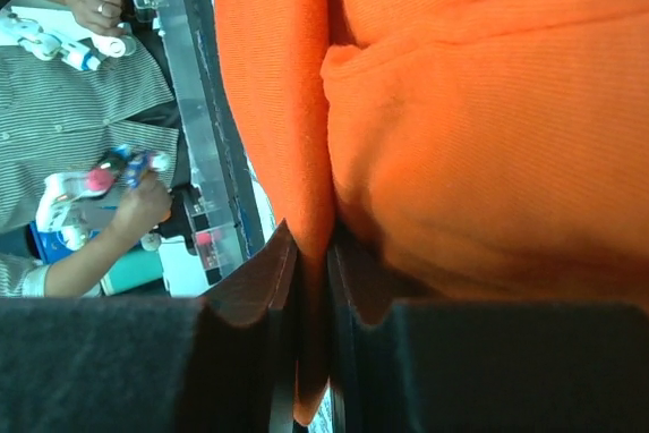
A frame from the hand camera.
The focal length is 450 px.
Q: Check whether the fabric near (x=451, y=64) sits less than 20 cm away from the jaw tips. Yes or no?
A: yes
